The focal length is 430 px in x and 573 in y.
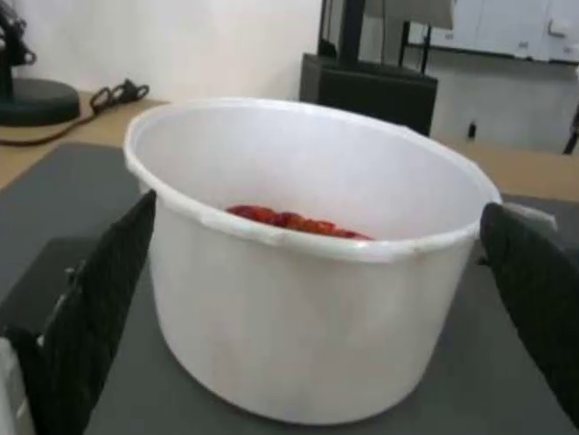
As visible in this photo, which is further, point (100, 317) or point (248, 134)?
point (248, 134)

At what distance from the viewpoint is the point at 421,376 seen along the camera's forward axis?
9.90 inches

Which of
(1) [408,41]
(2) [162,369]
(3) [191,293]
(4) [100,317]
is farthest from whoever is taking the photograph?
(1) [408,41]

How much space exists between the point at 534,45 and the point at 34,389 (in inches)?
130.28

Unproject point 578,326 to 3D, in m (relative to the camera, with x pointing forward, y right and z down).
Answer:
(0.085, 0.058, 0.016)

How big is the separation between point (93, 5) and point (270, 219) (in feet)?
1.863

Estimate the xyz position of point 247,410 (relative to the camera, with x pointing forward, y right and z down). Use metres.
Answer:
(0.227, -0.023, 0.077)

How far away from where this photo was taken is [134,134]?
248 mm

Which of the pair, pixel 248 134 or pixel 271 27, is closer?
pixel 248 134

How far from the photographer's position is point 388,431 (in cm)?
22.9

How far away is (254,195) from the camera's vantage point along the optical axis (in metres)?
0.366

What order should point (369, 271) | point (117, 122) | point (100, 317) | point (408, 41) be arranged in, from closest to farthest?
1. point (100, 317)
2. point (369, 271)
3. point (117, 122)
4. point (408, 41)

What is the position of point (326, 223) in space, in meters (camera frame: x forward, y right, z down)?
(0.355, 0.031, 0.004)

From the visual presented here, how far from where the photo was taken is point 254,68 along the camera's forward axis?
772 millimetres

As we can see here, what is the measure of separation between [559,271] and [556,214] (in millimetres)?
523

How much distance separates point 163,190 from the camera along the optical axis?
0.190m

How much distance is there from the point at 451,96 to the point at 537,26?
1.996 feet

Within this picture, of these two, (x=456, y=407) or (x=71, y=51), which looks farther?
(x=71, y=51)

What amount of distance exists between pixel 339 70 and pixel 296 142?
0.295m

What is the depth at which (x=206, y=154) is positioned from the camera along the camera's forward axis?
1.107ft

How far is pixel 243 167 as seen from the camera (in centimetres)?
35.9

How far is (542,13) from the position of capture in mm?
2754
